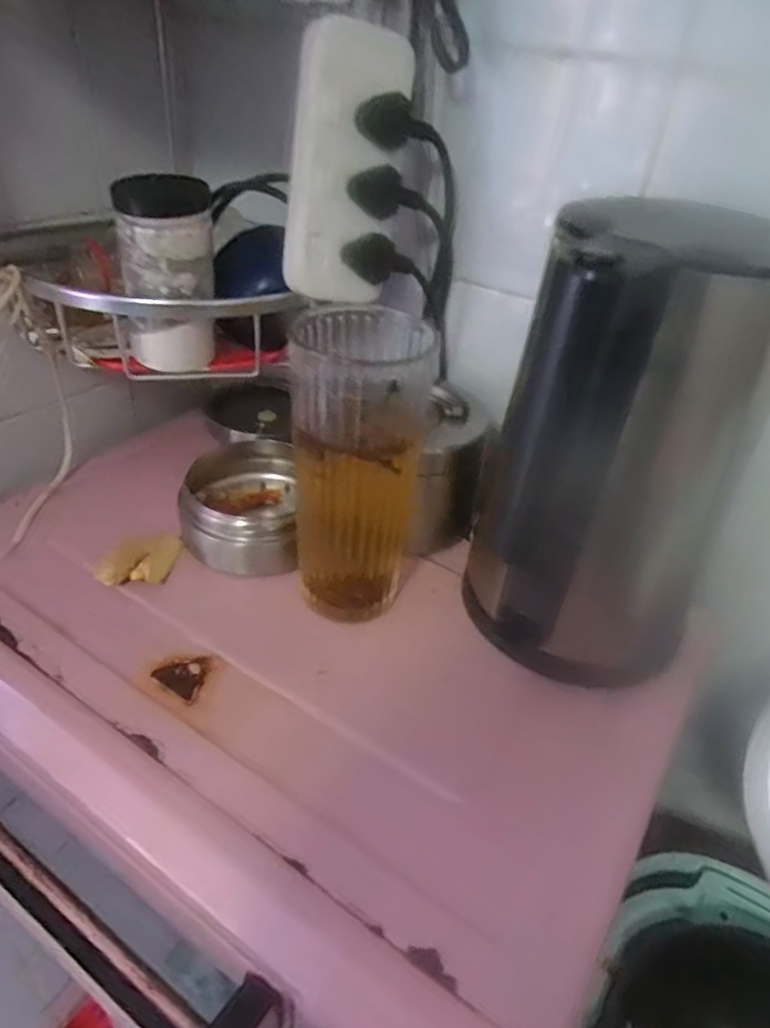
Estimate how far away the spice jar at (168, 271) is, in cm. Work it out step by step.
Edges: (159, 173), (170, 373)
True size ≈ 14.5 cm
Size in pixels = √((170 − 159)² + (373 − 173)²) = 200 px
Focal length ≈ 660 px
Depth = focal length × true size ÷ size in pixels = 660 × 14.5 ÷ 200 = 47.9 cm
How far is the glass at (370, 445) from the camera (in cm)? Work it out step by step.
Edges: (362, 306), (362, 622)
True size ≈ 20.1 cm
Size in pixels = 622 − 306 = 316 px
Depth = focal length × true size ÷ size in pixels = 660 × 20.1 ÷ 316 = 42.0 cm
